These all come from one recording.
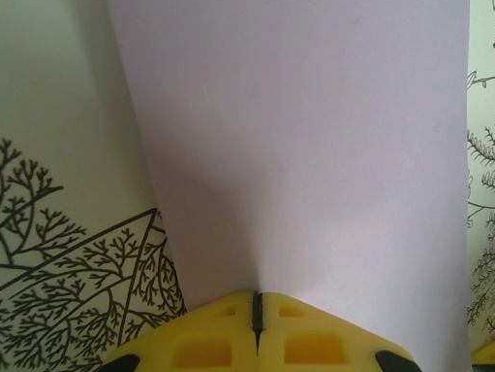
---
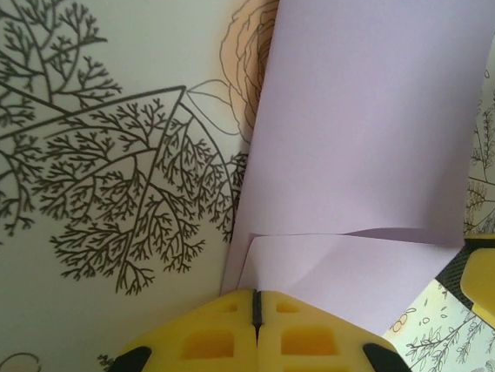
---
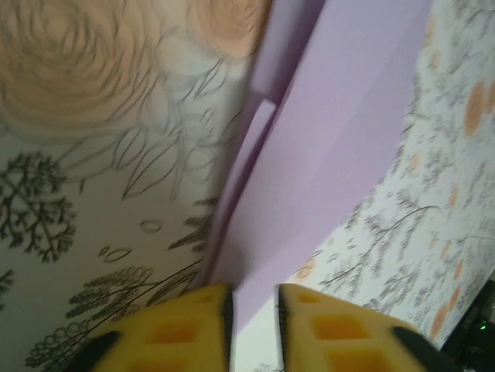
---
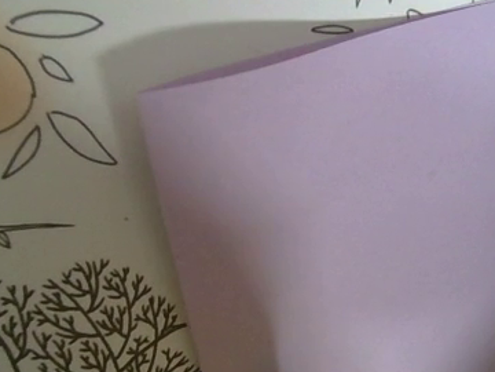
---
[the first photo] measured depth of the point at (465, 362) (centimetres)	16.0
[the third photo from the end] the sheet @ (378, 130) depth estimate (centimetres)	10.5
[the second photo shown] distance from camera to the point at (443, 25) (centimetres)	11.0
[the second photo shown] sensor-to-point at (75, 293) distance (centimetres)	7.2
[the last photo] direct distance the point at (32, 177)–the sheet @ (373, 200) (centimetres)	5.6
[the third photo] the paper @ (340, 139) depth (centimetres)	12.0
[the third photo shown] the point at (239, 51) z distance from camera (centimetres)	8.3
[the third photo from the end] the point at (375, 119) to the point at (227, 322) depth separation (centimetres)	3.0
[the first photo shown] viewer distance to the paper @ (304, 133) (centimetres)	8.8
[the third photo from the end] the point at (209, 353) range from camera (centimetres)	7.4
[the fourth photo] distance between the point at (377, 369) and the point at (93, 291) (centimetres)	5.8
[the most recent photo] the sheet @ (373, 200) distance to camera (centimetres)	9.5
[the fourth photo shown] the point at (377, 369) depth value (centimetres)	10.3
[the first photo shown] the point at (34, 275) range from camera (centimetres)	6.8
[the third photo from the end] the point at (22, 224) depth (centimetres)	6.5
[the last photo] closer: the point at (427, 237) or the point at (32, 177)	point at (32, 177)
